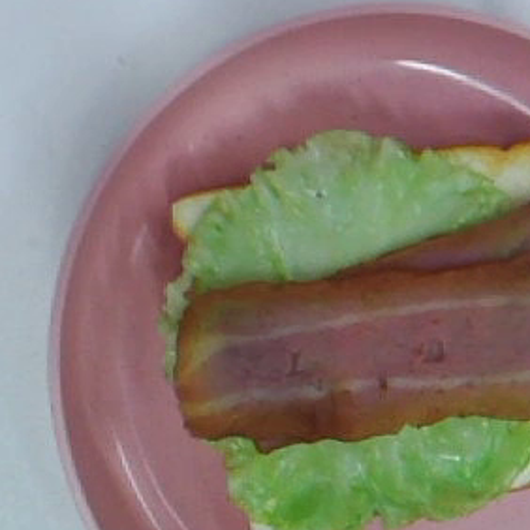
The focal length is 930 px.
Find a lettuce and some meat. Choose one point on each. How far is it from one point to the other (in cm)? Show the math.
Lettuce: at (337, 200), depth ≈ 27.4 cm
Meat: at (346, 358), depth ≈ 26.3 cm
Gap in the image plane ≈ 4.4 cm
Depth gap = 27.4 - 26.3 = 1.1 cm
Straight-line distance = sqrt(gap in the image plane^2 + depth gap^2) = sqrt(4.4^2 + 1.1^2) = 4.5 cm
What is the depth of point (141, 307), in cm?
29.1
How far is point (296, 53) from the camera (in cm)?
28.8
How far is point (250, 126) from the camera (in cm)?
29.6
